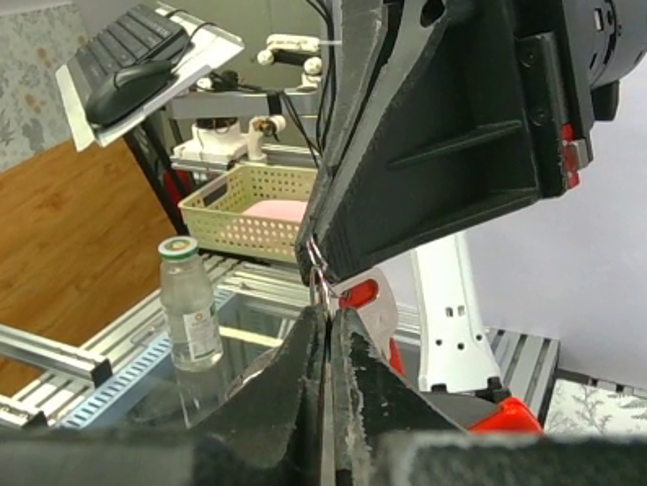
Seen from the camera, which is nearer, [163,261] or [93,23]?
[163,261]

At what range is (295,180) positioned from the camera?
48.89 inches

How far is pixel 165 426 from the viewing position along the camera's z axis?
2.416ft

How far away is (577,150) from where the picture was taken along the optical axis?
0.195 metres

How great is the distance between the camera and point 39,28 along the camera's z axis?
7.328 ft

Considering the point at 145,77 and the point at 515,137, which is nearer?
the point at 515,137

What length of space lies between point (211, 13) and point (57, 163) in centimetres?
91.3

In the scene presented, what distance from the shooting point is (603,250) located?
29.33 inches

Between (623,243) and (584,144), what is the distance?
23.52 inches

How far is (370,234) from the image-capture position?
0.561 feet

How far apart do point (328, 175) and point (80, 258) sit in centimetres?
215.2

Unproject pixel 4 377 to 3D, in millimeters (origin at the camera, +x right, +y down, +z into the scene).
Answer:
(-462, 195, 926)

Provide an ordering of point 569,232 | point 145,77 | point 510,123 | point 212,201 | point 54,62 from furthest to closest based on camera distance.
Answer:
point 54,62, point 212,201, point 569,232, point 145,77, point 510,123

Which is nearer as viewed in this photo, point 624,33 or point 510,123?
point 510,123

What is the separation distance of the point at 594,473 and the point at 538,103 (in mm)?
170

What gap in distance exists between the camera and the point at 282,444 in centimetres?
7.0

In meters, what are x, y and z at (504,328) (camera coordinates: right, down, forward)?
(0.244, 0.115, 0.854)

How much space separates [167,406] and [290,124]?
803mm

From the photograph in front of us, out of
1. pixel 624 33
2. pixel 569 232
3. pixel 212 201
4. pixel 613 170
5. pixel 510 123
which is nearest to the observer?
pixel 510 123

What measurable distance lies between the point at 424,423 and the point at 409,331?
0.795 metres

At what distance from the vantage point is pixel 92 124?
2.166 ft

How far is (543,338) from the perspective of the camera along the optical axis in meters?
0.830

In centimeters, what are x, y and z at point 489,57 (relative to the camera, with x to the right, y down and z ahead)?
(4.9, -5.4, 18.5)
